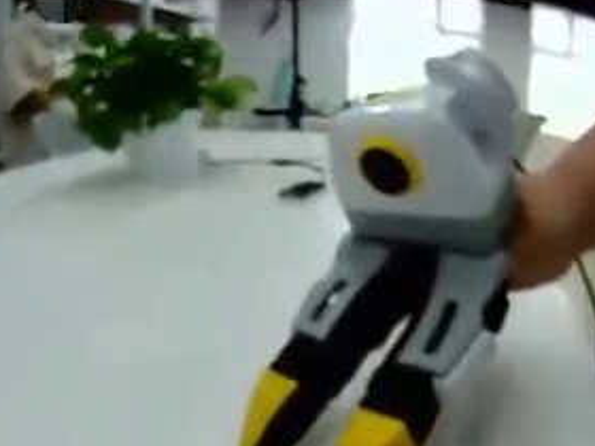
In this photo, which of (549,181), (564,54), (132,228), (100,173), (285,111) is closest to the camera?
(549,181)

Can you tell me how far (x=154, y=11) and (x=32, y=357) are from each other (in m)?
3.784

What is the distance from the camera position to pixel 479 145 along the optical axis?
0.589 ft

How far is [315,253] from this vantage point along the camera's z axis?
43.6 centimetres

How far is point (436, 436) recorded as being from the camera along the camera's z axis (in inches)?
7.76

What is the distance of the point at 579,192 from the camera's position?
233 mm

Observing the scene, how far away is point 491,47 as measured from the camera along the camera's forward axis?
4421 mm

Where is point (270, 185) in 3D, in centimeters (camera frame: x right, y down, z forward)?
(-4.3, -6.2, 74.6)

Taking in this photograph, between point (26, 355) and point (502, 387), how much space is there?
0.296 metres

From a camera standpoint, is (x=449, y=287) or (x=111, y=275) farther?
(x=111, y=275)

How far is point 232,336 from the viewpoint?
278 mm

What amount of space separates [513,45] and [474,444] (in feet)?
17.106

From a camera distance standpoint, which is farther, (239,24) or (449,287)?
(239,24)

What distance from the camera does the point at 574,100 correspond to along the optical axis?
4.227 metres

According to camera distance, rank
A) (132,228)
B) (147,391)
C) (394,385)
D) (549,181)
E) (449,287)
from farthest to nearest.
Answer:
(132,228)
(549,181)
(147,391)
(449,287)
(394,385)

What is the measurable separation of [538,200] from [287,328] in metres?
0.178

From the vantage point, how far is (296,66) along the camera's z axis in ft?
7.111

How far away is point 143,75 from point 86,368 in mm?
597

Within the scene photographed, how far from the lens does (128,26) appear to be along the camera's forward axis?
3259mm

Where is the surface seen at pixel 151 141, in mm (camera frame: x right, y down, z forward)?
(-251, -152, 766)

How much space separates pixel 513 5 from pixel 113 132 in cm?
504.2

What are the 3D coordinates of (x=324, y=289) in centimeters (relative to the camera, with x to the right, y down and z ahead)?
(1.3, 3.2, 21.7)

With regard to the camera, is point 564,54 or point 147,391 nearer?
point 147,391
